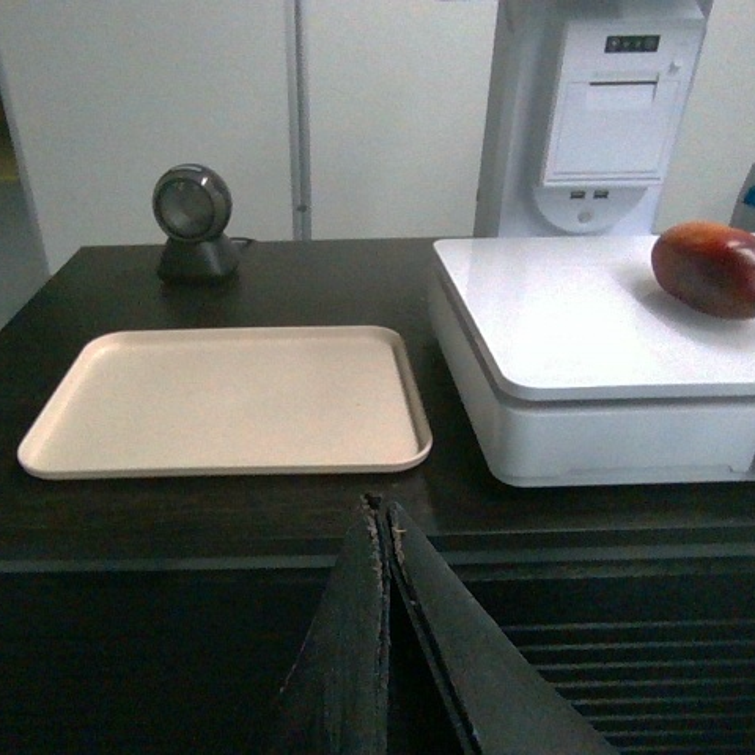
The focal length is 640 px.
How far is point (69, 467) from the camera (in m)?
0.456
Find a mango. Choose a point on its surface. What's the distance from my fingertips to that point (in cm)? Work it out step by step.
Where the fingertips would meet: at (375, 534), depth ≈ 10.0 cm
Mango: at (722, 268), depth ≈ 41.6 cm
Ahead = object depth - fingertip depth = 41.6 - 10.0 = 31.6 cm
Right of the fingertips ≈ 25.7 cm
Down from the fingertips ≈ -10.4 cm
Total distance = √(ahead² + right² + down²) = √(31.6² + 25.7² + (-10.4)²) = 42.0 cm
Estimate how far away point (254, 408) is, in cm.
51.9
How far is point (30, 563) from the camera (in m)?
0.407
